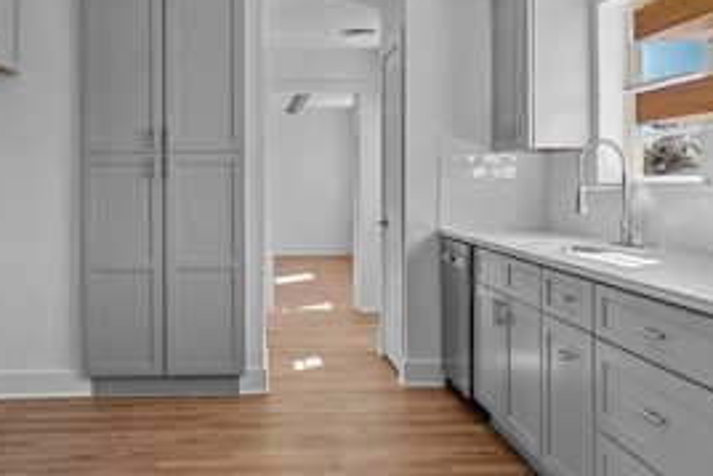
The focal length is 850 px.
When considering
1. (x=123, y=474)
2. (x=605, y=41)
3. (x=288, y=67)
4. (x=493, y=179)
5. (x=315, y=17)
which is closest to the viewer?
(x=123, y=474)

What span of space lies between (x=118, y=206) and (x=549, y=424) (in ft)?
8.43

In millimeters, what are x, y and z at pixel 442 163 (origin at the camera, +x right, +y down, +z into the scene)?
(492, -446, 5002)

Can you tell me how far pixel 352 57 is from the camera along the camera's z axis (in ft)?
26.6

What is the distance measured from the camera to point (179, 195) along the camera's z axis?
4648mm

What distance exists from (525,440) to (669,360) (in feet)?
4.49

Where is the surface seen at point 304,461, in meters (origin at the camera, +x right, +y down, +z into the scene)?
(-0.23, 0.95, 3.72)

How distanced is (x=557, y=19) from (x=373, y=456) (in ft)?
7.65

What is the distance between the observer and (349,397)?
4783mm

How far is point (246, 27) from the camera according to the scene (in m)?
4.61

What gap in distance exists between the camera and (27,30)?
177 inches

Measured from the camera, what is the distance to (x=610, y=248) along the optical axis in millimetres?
3741

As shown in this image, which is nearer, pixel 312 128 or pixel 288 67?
pixel 288 67

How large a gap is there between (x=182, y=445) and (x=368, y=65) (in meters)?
5.03

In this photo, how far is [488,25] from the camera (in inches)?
197

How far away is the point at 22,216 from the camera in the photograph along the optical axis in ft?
15.1

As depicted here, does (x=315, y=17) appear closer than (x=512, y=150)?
No

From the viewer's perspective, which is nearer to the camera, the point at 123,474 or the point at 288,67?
the point at 123,474

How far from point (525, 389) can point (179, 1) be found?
273 centimetres

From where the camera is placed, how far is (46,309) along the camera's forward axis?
4643 millimetres

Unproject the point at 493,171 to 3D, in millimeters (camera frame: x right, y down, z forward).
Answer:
(789, -402, 5048)

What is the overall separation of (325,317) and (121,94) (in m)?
3.52

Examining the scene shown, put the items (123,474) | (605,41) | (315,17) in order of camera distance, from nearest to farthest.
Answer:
(123,474)
(605,41)
(315,17)
